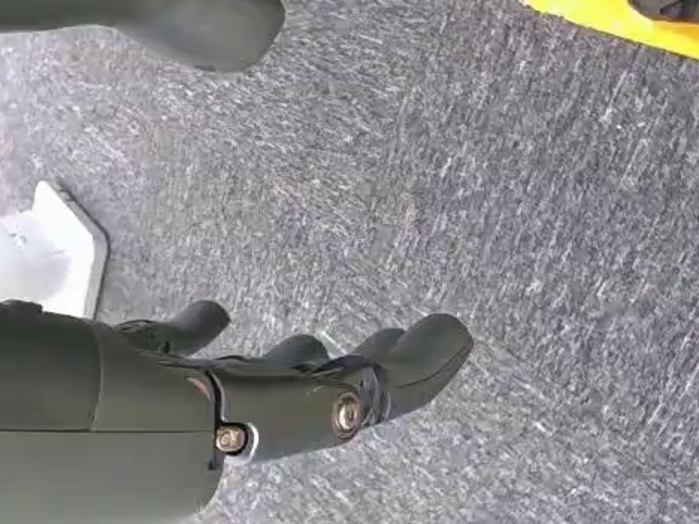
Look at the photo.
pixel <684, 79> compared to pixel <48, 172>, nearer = pixel <684, 79>
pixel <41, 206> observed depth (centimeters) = 147
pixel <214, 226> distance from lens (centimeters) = 108
